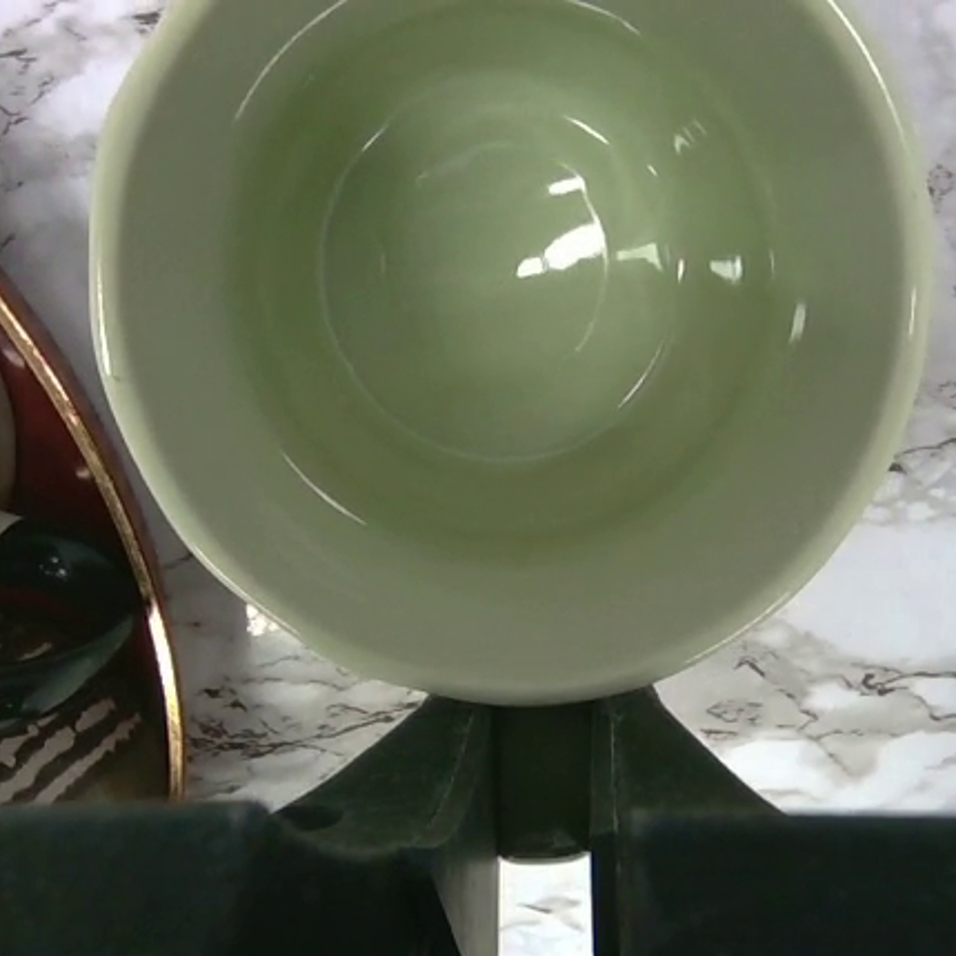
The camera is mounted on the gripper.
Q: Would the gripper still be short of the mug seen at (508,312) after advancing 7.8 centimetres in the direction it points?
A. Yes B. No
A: B
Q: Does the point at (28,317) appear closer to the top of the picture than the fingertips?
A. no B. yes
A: B
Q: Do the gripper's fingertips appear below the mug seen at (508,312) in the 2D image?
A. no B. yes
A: B
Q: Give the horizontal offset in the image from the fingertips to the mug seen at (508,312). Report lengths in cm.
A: left: 0.9 centimetres
